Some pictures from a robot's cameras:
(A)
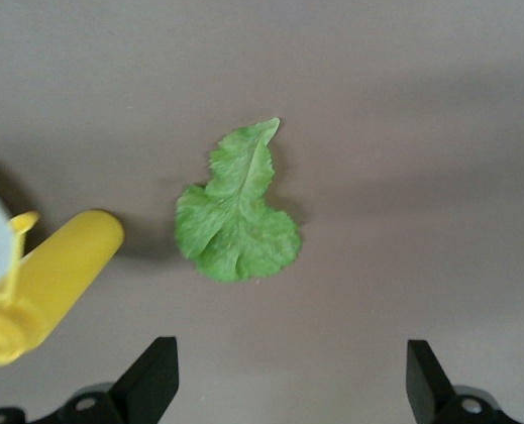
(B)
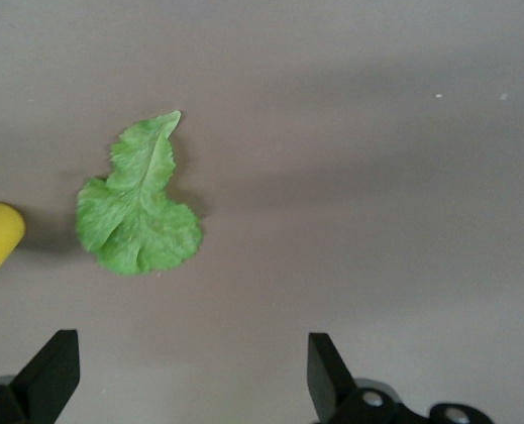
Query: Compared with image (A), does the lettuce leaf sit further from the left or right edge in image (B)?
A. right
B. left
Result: A
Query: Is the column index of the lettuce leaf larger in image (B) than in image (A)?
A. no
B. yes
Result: A
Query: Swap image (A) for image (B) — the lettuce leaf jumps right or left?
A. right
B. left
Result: B
